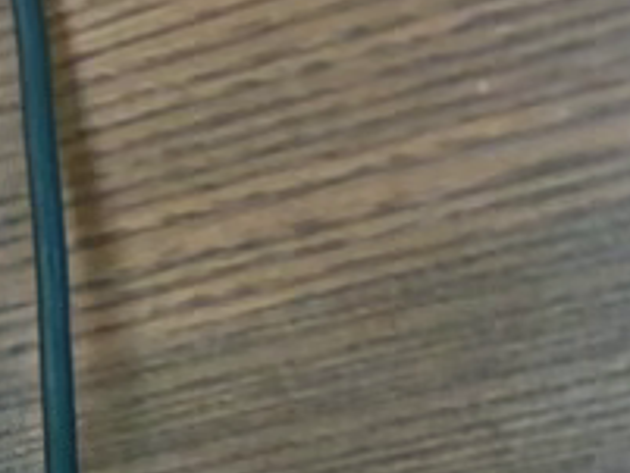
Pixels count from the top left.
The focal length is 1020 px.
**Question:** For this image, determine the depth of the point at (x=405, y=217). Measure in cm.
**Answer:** 13.3 centimetres.

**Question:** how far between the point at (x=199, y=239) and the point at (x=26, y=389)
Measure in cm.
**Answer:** 3.0 centimetres.

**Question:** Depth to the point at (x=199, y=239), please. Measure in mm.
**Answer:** 130 millimetres.

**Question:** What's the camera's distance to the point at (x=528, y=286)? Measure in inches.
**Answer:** 5.3 inches.

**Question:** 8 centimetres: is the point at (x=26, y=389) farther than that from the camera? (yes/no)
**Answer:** Yes.

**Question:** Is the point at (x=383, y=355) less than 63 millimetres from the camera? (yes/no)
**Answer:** No.

